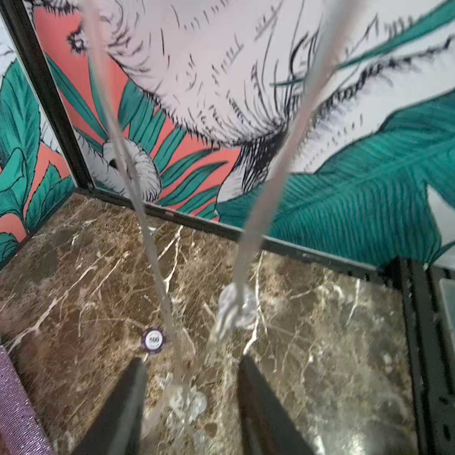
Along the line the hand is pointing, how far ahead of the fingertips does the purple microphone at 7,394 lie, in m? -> 0.147 meters.
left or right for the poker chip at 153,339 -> Left.
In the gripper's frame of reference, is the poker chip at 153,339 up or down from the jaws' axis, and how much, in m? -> Down 0.252 meters.
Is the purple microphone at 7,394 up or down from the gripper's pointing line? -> Down.
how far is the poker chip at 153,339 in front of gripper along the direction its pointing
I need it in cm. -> 22.6 centimeters.
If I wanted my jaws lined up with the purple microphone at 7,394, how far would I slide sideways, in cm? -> Left 24.2 centimeters.
